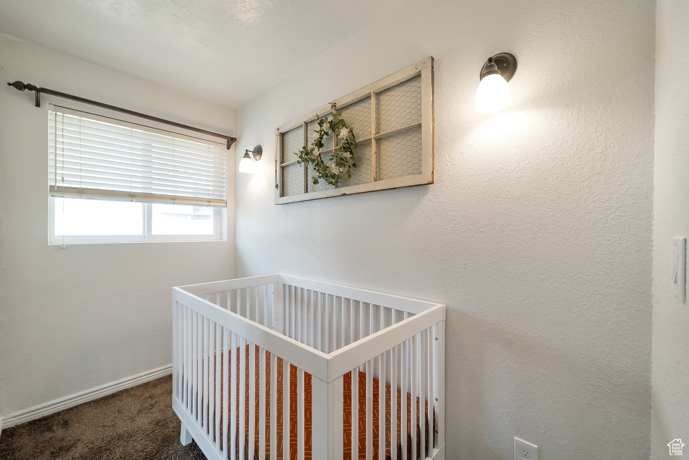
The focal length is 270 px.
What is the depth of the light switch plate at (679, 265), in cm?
64.1
